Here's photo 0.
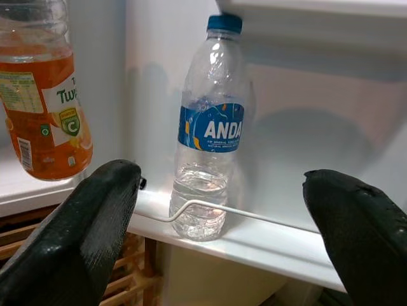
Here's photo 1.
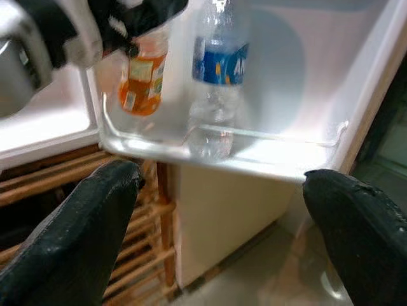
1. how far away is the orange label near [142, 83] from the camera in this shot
29.8 centimeters.
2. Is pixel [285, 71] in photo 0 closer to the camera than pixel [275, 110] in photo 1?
Yes.
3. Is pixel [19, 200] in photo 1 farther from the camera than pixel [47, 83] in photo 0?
Yes.
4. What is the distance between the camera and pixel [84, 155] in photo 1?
46.8 centimeters.
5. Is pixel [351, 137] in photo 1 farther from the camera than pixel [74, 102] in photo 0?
Yes.
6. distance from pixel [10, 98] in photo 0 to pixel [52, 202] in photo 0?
24.8 centimeters.
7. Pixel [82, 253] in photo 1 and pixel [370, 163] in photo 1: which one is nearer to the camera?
Pixel [82, 253] in photo 1.
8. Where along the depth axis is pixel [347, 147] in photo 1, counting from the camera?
29.0 centimeters.
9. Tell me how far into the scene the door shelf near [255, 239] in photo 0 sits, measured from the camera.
27.4 centimeters.
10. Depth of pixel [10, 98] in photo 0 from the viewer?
18.1 centimeters.
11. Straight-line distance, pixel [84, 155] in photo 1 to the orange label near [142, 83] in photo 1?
24.1 centimeters.
